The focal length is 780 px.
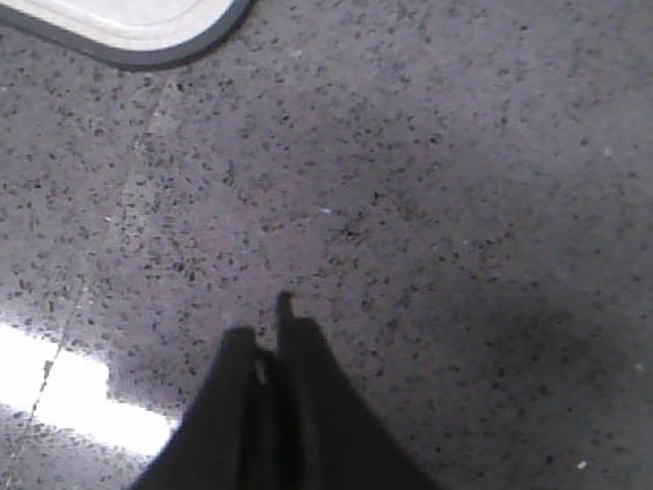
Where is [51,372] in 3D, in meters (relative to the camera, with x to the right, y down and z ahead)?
(-0.095, 0.044, 0.269)

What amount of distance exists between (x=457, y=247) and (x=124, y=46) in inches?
5.55

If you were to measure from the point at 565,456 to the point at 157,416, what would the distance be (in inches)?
5.61

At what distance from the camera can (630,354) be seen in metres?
0.294

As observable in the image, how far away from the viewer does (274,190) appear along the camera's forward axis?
28.2 centimetres

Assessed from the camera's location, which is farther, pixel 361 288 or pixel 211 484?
pixel 361 288

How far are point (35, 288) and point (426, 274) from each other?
5.47 inches

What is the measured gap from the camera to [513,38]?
0.975ft

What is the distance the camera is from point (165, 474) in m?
0.077

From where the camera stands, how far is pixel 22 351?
268mm

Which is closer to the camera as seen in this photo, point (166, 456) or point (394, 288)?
point (166, 456)

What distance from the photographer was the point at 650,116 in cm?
30.2

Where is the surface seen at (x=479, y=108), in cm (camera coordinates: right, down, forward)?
(5.7, -5.1, 29.4)

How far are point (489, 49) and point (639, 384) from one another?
0.132 m

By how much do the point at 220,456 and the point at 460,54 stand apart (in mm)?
241

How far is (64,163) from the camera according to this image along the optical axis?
0.897 ft

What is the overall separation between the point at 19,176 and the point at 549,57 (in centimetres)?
20.1

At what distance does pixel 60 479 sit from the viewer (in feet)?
0.876

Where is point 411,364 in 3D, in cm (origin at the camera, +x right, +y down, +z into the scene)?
(3.0, 4.2, 28.5)

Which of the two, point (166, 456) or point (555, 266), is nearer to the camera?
point (166, 456)

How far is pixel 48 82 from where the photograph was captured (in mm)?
274
